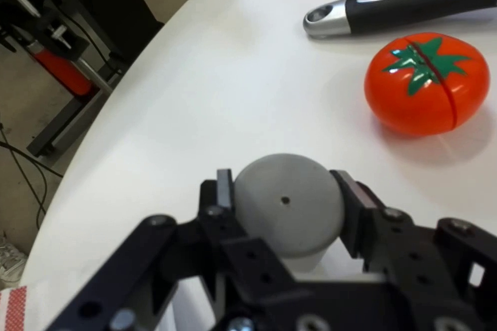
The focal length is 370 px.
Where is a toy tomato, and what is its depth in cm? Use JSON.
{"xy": [427, 84], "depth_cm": 18.0}
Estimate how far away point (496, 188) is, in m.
0.187
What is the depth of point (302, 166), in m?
0.158
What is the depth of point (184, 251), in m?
0.115
